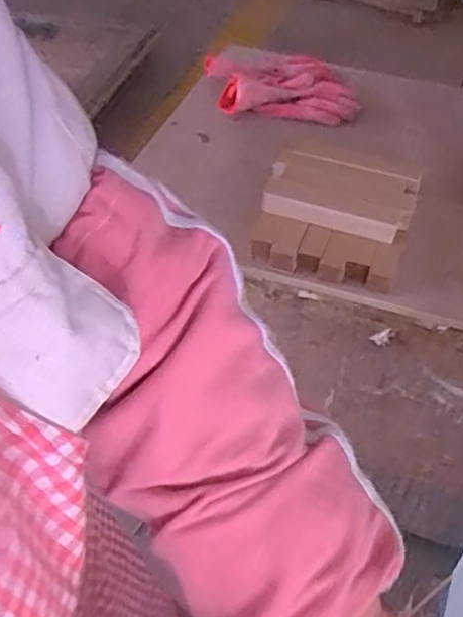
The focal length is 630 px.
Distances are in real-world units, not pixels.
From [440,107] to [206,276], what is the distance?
2.432ft

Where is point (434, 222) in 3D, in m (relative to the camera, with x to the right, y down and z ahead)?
(0.264, -0.112, 0.789)

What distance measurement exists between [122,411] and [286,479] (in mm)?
87

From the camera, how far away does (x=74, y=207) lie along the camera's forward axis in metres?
0.27

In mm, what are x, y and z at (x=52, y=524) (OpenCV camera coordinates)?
(-68, 84, 262)

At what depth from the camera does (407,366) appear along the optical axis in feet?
2.54

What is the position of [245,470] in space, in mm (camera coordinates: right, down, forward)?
(8, 78, 312)

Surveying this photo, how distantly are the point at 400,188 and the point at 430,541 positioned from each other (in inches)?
28.43

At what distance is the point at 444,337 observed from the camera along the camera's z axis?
70.5 centimetres

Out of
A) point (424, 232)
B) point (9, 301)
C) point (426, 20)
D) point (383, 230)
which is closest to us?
point (9, 301)

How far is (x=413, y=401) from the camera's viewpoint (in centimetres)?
82.4

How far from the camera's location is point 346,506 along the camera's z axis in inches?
12.90

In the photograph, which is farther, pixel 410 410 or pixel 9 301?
pixel 410 410

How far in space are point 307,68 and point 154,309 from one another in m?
0.76

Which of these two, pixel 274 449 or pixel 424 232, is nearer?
pixel 274 449

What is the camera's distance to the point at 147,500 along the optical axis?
1.065 feet

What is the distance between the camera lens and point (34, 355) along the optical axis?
0.737ft

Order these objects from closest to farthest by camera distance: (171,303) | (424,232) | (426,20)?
1. (171,303)
2. (424,232)
3. (426,20)

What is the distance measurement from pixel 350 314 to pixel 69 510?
52.7 centimetres

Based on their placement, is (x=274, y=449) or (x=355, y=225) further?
(x=355, y=225)

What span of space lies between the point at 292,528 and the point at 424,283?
0.46m

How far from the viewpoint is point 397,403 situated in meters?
0.85

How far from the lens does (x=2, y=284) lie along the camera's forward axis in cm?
21.3
